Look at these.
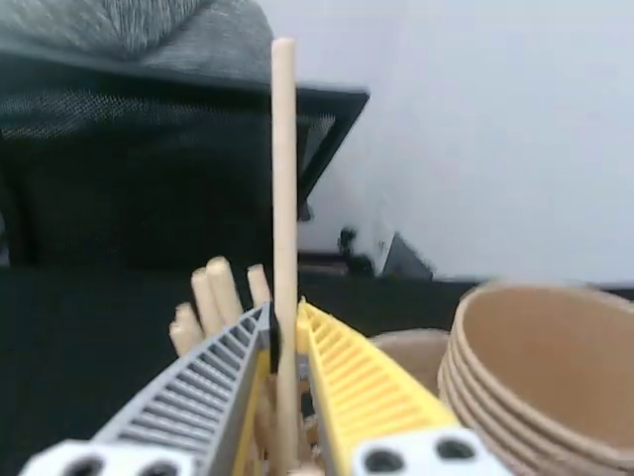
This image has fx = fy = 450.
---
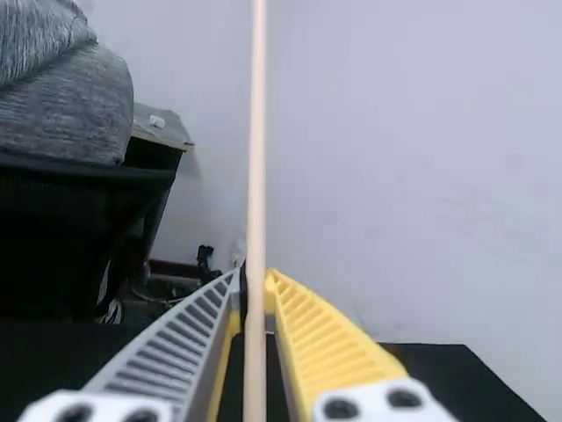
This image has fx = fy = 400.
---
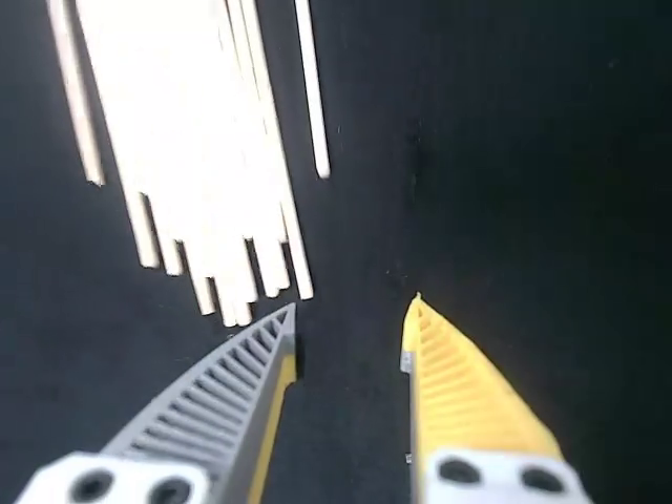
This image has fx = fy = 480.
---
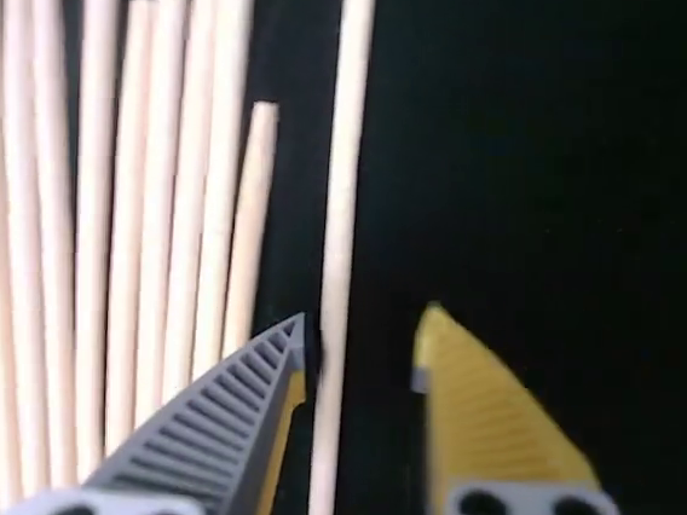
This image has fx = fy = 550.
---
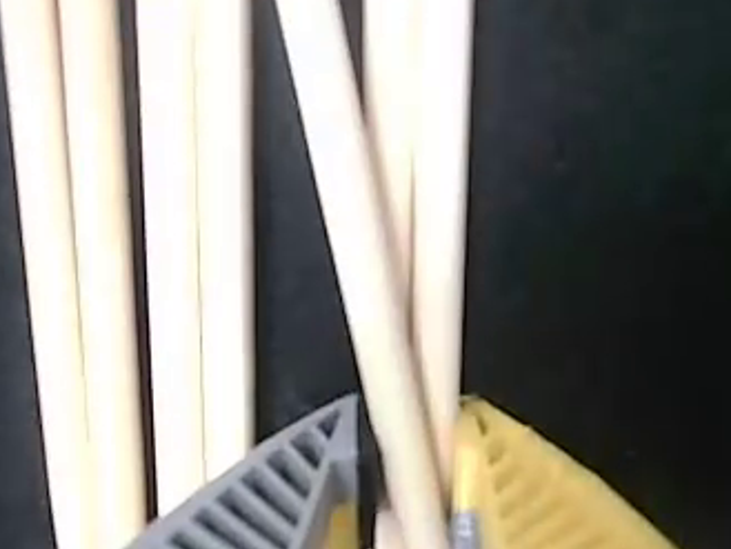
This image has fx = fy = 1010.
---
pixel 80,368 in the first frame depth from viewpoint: 32.7 cm.
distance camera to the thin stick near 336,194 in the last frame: 10.9 cm.
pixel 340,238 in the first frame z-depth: 183.2 cm.
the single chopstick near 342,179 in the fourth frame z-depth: 13.2 cm.
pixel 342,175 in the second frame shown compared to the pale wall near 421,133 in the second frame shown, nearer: The pale wall near 421,133 in the second frame shown.
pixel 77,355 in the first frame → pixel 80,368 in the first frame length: 1.5 cm.
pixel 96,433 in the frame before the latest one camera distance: 15.6 cm.
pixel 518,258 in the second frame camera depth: 69.8 cm.
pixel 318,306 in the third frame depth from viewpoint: 22.1 cm.
